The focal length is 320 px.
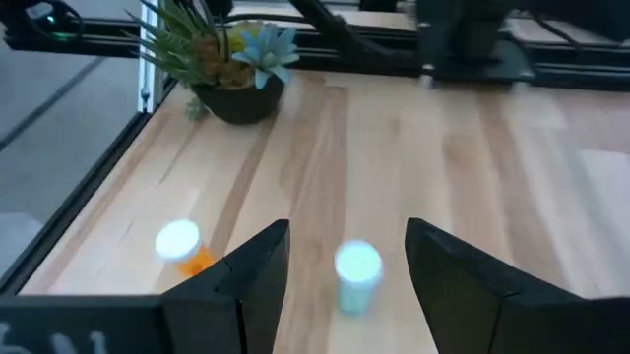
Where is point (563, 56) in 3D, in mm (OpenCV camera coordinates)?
(302, -151, 391)

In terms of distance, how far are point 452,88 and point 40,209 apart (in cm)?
44.3

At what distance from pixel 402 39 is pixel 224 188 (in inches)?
12.05

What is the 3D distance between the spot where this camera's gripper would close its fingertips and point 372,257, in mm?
78

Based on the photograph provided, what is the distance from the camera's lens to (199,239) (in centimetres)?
19.3

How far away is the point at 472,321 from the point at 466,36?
1.202 ft

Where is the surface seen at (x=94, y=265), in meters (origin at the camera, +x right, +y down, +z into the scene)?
(-0.176, 0.068, 0.245)

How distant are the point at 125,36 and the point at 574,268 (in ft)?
1.917

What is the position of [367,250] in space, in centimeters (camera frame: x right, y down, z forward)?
(2.8, 4.1, 18.3)

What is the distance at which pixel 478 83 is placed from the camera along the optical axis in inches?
15.15

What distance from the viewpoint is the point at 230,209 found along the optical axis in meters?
0.278

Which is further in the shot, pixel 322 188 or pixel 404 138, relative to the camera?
pixel 404 138

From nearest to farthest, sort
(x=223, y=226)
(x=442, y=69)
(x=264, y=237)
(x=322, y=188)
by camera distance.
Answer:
(x=264, y=237)
(x=223, y=226)
(x=322, y=188)
(x=442, y=69)

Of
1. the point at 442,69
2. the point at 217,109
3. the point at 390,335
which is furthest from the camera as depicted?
the point at 442,69

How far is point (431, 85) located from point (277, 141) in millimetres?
203

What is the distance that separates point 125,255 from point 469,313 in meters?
0.263

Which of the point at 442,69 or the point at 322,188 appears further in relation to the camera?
the point at 442,69

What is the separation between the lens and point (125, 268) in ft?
0.800

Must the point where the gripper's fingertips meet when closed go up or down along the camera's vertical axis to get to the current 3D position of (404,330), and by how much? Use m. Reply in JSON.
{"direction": "down", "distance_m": 0.084}

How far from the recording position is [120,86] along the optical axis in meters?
0.404

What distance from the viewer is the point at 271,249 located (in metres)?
0.080

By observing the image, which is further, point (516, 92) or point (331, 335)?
point (516, 92)

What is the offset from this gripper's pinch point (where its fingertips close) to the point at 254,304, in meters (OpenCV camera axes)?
(-0.024, 0.008, -0.042)

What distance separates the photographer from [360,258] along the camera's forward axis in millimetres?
180

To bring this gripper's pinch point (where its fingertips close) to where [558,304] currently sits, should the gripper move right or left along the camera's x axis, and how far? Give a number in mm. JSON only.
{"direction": "right", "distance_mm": 28}

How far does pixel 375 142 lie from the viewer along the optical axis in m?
0.327

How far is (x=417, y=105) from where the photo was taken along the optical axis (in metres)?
0.363
